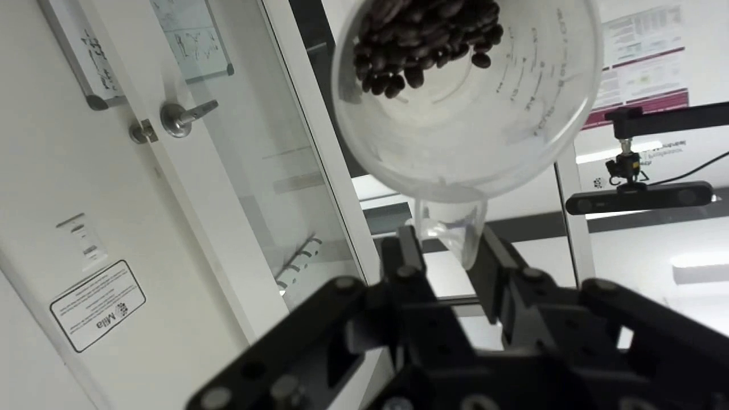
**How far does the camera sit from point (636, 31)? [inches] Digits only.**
99.1

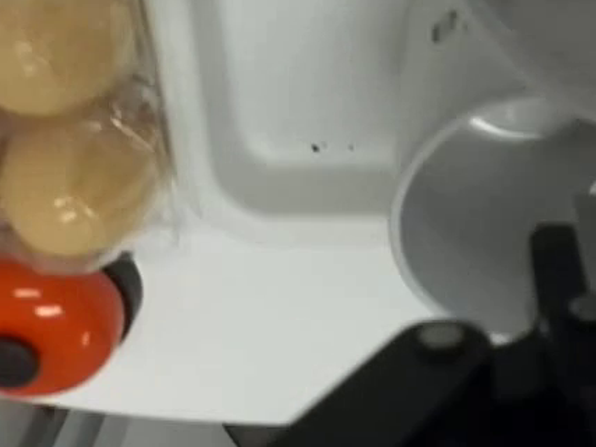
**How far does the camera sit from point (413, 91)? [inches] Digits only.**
10.5

